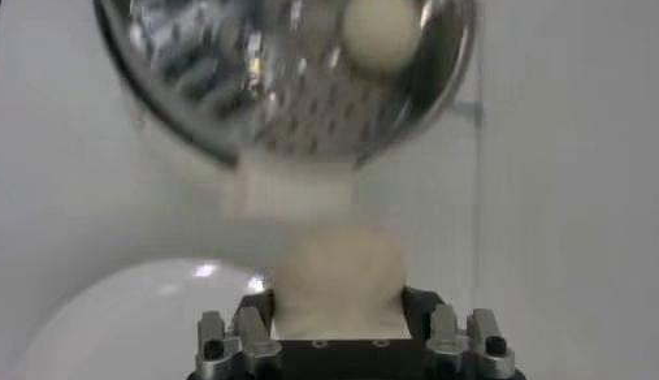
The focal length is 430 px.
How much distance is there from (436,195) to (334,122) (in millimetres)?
271

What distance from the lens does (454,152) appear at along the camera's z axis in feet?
1.98

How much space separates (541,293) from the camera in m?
0.51

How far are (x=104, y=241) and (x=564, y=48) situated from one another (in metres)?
0.57

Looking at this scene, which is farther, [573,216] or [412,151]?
[412,151]

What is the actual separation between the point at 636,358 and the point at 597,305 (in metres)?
0.06

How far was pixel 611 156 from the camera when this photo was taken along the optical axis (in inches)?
18.00

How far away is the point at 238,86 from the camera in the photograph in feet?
1.11

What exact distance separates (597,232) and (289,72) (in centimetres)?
36.5

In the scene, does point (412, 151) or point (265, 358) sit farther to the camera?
point (412, 151)

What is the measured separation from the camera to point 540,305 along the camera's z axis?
50.8 cm

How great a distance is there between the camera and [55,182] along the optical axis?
411 mm

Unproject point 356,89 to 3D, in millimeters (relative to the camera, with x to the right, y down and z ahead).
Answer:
(23, -87, 375)

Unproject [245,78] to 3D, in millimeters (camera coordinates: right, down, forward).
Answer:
(-68, -88, 342)

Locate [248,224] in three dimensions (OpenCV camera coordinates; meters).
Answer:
(-0.091, 0.039, 0.479)

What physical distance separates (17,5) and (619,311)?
0.68 metres

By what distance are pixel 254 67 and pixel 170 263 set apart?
22.1 cm

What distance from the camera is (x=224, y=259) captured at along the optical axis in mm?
462

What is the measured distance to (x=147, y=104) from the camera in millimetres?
312

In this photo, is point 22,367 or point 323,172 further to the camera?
point 22,367

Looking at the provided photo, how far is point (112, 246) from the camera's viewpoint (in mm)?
423

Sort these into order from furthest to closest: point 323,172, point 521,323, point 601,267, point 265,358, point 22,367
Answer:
point 521,323 → point 601,267 → point 22,367 → point 323,172 → point 265,358

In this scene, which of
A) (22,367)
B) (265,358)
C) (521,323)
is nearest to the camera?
(265,358)
